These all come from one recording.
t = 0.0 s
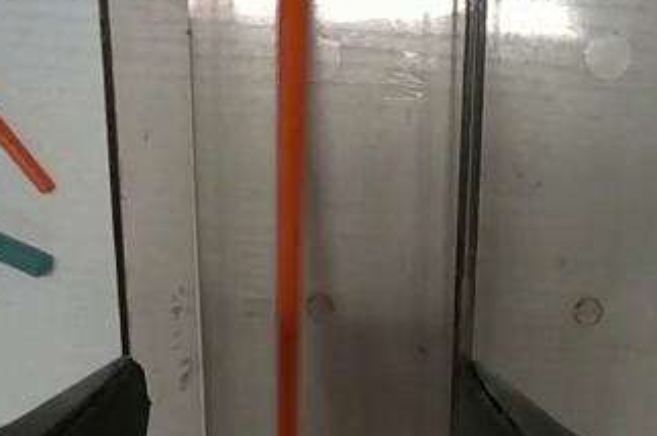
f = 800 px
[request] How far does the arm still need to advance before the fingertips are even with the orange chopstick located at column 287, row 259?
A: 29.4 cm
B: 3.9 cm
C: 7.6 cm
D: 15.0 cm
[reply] C: 7.6 cm
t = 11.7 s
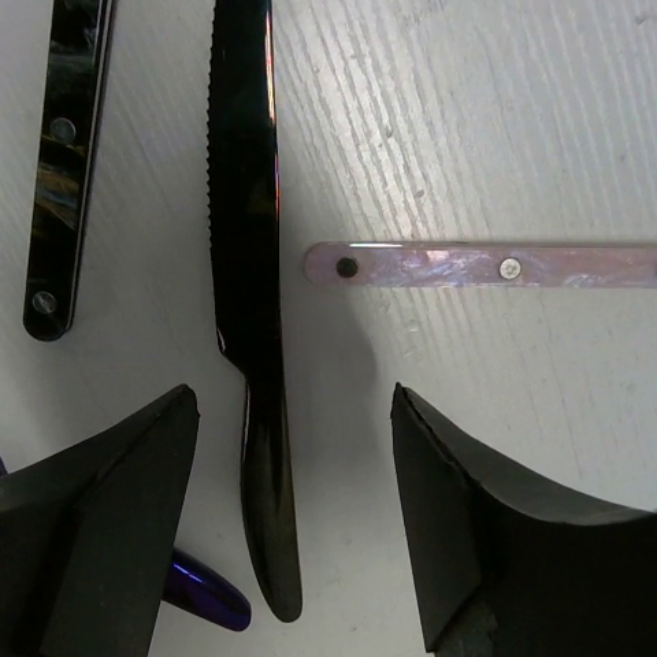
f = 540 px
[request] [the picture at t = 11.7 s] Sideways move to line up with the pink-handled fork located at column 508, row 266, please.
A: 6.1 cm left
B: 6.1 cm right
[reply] B: 6.1 cm right
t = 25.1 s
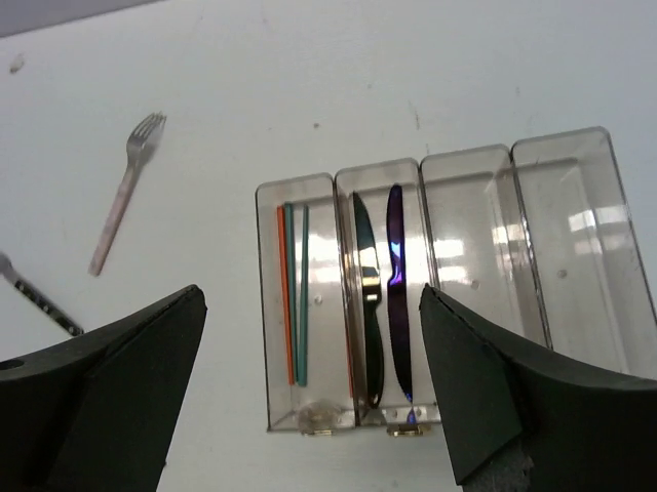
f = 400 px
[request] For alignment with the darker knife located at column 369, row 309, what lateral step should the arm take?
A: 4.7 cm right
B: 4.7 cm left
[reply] A: 4.7 cm right
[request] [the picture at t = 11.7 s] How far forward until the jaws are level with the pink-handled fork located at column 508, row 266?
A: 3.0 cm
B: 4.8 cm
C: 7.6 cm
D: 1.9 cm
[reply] A: 3.0 cm
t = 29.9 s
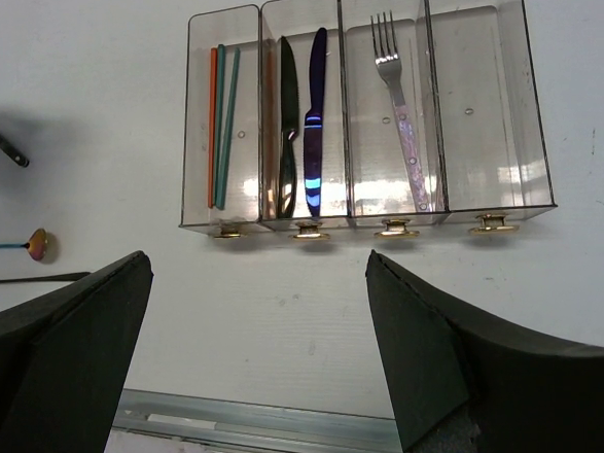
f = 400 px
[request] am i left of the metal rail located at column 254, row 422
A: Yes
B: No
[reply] B: No
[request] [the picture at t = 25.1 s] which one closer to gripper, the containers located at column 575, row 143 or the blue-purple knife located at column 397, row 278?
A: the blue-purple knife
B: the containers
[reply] A: the blue-purple knife
